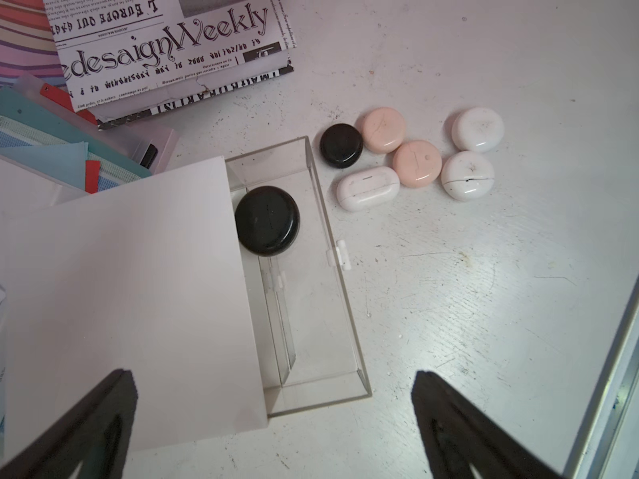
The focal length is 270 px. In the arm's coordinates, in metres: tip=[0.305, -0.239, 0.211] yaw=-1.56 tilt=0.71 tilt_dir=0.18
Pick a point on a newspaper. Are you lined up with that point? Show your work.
Newspaper: at (171, 54)
Going straight down, the gripper lands at: (312, 328)
Error right in the picture ~ -0.144 m
Error up in the picture ~ 0.279 m
Picture right, in the arm's axes = (cos(yaw), sin(yaw)) = (cos(-1.56), sin(-1.56)) = (0.011, -1.000)
Picture up, in the arm's axes = (-sin(yaw), cos(yaw)) = (1.000, 0.011)
Move = error right * picture right + error up * picture up = -0.144 * (0.011, -1.000) + 0.279 * (1.000, 0.011) = (0.277, 0.147) m
Target = tip + move = (0.305, -0.239) + (0.277, 0.147) = (0.582, -0.092) m
Length of the move = sqrt(0.277**2 + 0.147**2) = 0.314 m
Lined up (within 0.02 m)? 0.314 >= 0.02, so no
